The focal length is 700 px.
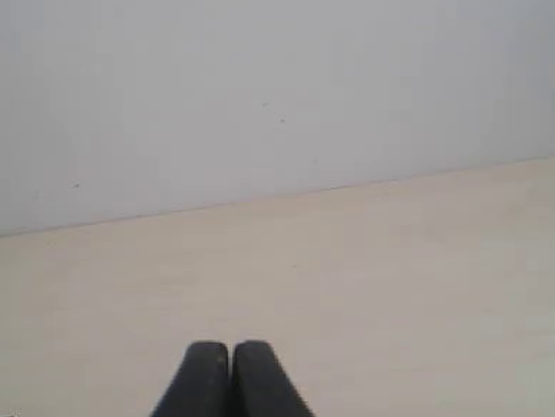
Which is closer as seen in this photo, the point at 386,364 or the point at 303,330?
the point at 386,364

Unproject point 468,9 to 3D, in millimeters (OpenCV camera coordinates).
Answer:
(169, -177, 643)

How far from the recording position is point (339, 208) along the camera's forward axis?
2.233 feet

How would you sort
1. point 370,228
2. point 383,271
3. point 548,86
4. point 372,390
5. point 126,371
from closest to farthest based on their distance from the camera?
point 372,390 → point 126,371 → point 383,271 → point 370,228 → point 548,86

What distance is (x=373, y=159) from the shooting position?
2.316 ft

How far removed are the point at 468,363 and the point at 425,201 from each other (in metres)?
0.240

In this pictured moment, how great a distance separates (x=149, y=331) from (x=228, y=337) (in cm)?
6.2

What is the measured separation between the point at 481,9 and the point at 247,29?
8.21 inches

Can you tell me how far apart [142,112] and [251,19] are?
5.20 inches

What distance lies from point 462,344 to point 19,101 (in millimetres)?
431

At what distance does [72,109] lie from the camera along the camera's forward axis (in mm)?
641

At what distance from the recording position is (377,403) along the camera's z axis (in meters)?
0.432

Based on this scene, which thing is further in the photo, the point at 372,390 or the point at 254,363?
the point at 372,390

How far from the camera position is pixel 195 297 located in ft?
1.831

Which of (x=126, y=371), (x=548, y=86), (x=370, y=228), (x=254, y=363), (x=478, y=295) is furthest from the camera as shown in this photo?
(x=548, y=86)

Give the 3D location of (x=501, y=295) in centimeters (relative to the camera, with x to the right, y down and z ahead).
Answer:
(15.9, 6.3, 52.3)

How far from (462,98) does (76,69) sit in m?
0.361

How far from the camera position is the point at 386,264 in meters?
0.577

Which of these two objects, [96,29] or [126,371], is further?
[96,29]

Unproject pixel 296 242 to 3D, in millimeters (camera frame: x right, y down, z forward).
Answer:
(16, 30, 626)

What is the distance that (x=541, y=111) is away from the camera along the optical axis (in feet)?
2.310

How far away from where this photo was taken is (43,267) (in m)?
0.630

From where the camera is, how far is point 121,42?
617 millimetres
